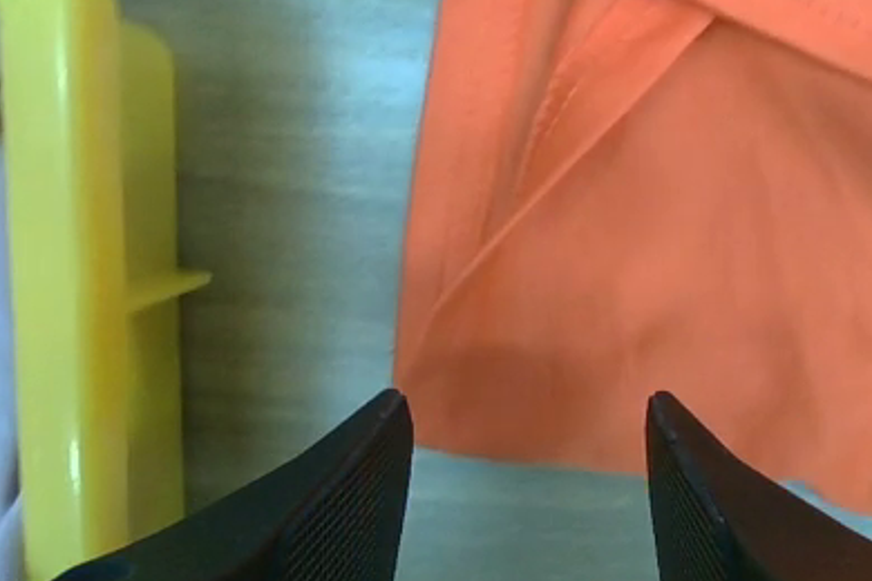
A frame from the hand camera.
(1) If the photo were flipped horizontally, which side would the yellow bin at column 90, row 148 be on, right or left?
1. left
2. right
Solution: 2
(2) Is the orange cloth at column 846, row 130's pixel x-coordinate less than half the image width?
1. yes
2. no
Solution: 2
